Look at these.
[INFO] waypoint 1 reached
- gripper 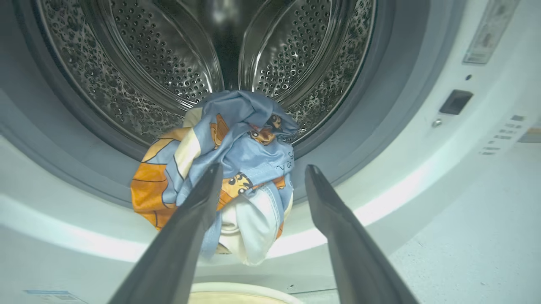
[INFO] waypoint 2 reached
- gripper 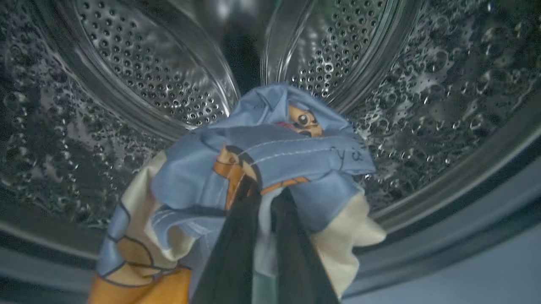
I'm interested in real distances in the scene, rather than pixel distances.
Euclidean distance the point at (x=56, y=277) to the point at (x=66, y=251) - 2 cm
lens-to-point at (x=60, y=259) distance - 14 cm
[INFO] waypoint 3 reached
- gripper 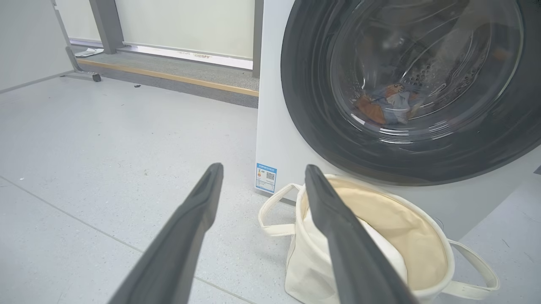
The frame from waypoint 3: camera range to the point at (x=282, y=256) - 57 cm
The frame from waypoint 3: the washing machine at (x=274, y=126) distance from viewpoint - 56 cm
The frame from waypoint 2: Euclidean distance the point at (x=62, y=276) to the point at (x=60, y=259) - 1 cm
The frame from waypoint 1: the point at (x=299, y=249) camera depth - 29 cm
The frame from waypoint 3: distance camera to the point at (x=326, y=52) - 42 cm
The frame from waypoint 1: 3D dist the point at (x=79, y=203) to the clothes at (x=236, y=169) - 16 cm
